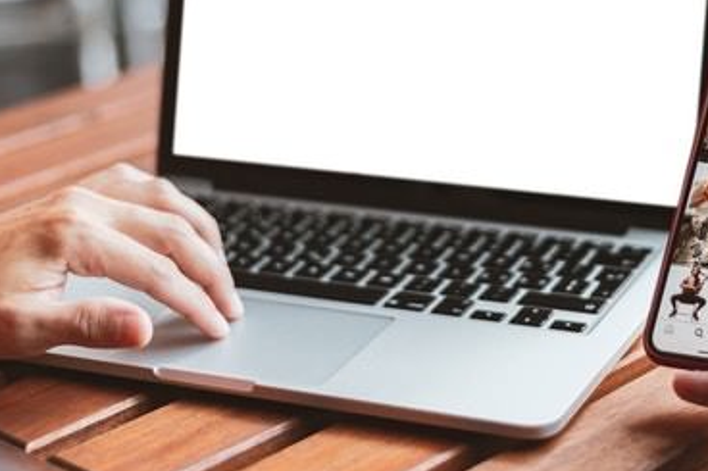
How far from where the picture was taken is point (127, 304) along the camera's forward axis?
102cm

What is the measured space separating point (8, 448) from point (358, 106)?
43cm

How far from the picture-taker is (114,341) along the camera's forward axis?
1.02 metres

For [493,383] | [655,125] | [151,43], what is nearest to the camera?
[493,383]

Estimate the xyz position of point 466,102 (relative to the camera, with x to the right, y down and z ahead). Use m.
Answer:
(0.08, -0.10, 1.24)

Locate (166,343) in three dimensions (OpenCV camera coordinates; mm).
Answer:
(-118, 67, 1056)

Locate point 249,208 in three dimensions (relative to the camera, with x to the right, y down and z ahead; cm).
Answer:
(-8, -2, 129)

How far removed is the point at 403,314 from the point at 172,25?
1.26 ft

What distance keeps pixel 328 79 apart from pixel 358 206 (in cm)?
10

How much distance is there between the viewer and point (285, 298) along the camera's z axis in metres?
1.12

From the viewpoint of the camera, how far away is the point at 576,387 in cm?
95

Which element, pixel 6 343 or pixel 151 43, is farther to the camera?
pixel 151 43

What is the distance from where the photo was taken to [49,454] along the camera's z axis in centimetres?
97

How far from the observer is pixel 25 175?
1.47 meters

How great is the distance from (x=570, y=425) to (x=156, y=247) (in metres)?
0.29

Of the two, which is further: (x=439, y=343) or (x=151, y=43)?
(x=151, y=43)

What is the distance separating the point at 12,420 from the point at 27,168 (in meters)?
0.52

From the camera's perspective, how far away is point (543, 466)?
2.94 feet

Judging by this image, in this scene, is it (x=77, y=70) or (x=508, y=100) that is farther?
(x=77, y=70)

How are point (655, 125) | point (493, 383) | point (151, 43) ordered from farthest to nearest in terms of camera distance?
point (151, 43) > point (655, 125) > point (493, 383)

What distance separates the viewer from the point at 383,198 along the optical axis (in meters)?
1.27

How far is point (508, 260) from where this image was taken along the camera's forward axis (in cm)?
114

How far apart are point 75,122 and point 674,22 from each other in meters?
0.66
